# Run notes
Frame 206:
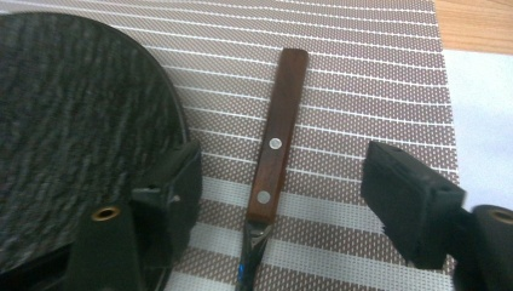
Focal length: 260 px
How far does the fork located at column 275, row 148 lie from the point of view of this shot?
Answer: 0.129 meters
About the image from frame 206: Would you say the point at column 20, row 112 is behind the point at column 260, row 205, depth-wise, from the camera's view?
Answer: Yes
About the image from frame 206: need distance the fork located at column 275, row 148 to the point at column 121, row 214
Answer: 0.078 meters
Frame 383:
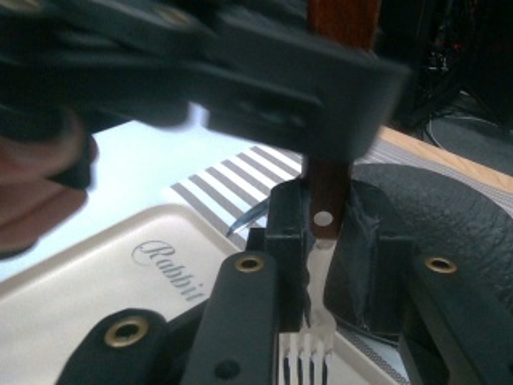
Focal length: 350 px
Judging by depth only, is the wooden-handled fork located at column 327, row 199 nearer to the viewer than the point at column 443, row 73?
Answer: Yes
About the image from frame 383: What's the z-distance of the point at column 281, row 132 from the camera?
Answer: 0.071 meters
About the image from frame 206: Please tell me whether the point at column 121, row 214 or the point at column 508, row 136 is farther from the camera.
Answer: The point at column 508, row 136
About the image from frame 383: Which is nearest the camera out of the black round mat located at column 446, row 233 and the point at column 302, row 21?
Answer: The point at column 302, row 21
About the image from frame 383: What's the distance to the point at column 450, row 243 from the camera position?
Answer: 0.289 meters
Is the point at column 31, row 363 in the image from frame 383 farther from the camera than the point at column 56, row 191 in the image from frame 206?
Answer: Yes
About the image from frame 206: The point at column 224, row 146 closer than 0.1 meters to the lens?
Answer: No
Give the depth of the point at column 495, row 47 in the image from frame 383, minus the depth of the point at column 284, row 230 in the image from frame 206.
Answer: 1.357 meters
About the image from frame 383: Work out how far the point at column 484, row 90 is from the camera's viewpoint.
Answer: 1.574 meters
